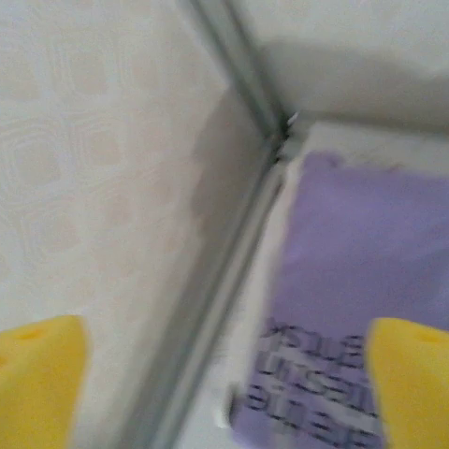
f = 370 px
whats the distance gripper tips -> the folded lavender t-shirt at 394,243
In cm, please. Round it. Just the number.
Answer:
16
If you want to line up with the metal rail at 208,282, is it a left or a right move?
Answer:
left
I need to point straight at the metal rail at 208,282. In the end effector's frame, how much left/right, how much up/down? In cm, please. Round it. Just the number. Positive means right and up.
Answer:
-2, -17
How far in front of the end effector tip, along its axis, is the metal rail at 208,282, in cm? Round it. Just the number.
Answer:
24
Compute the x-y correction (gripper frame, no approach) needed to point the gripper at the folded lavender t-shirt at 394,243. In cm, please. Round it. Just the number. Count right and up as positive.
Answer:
10, -5
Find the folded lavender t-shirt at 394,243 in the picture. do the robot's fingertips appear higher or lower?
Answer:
lower
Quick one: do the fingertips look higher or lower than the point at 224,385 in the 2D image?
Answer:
higher
